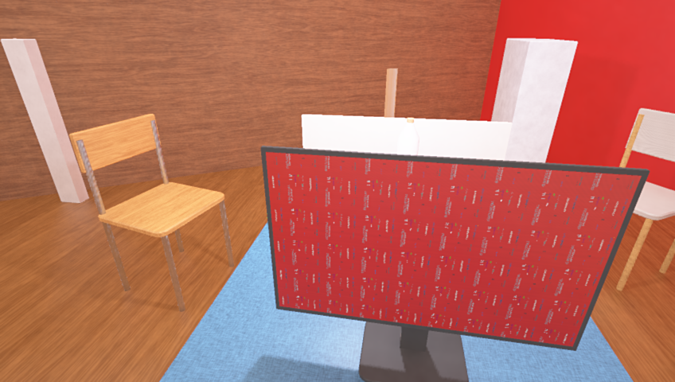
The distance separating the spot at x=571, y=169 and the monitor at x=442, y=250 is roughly 24.0 cm.
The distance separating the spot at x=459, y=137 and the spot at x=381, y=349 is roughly 114.8 cm.
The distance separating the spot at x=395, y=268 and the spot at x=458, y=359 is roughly 26.5 cm.
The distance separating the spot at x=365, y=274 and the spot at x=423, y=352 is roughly 23.5 cm.
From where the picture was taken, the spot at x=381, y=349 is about 76.2 cm away.
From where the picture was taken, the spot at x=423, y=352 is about 75.6 cm away.
